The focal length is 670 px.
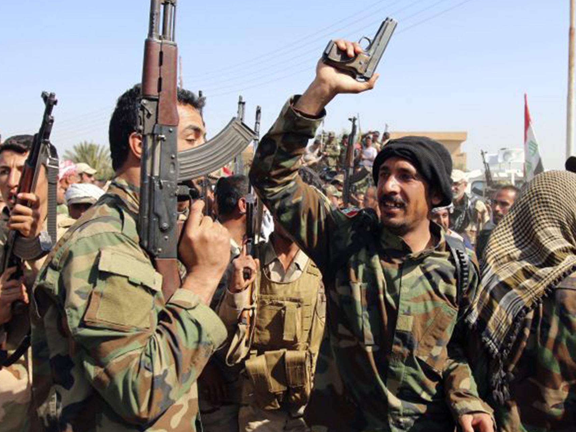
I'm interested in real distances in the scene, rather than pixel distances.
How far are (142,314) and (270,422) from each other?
2217 mm

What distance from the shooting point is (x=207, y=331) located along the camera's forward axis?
224 cm

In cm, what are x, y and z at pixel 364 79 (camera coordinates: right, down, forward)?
(32, -56, 273)

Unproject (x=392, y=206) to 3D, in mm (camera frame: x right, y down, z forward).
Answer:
(473, -42, 2990)

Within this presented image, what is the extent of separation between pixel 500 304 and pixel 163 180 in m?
1.41

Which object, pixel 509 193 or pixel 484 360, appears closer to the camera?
pixel 484 360

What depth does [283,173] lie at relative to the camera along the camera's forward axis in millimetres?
2858

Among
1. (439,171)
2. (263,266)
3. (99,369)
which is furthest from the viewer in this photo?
(263,266)

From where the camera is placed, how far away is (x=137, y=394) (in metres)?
2.04

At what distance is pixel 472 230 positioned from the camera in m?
10.6

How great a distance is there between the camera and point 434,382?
9.40 feet

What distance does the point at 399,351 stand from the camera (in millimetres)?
2831

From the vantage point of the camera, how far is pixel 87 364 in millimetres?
2047

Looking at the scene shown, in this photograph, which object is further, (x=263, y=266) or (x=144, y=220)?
(x=263, y=266)

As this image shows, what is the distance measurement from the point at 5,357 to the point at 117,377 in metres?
1.65

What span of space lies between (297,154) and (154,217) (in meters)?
0.76

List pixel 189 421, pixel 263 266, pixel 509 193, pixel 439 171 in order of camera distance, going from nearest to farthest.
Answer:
pixel 189 421, pixel 439 171, pixel 263 266, pixel 509 193

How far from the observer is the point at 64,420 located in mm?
2185

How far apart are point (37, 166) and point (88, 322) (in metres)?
1.41

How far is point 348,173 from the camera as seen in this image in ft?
32.9

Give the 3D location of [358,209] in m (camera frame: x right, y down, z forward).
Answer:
(0.37, -0.03, 3.55)

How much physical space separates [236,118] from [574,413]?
1991 mm

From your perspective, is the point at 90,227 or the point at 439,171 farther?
the point at 439,171
